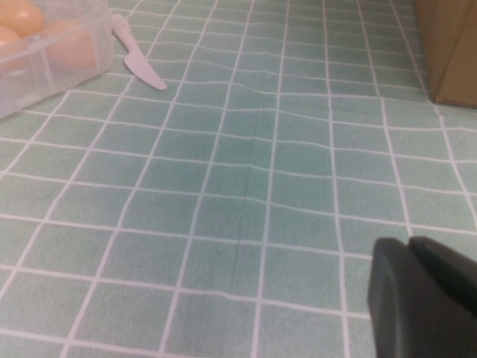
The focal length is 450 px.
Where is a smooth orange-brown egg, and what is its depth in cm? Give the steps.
Pixel: (73, 48)
Opposite edges: (64, 19), (74, 69)
Apparent size = sqrt((74 - 64)^2 + (69 - 19)^2) = 51 px
True size ≈ 4.5 cm
Distance from the camera = focal length * true size / apparent size = 450 * 4.5 / 51 = 39.7 cm
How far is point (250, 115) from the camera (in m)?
0.39
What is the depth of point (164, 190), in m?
0.32
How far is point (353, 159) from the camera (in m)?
0.35
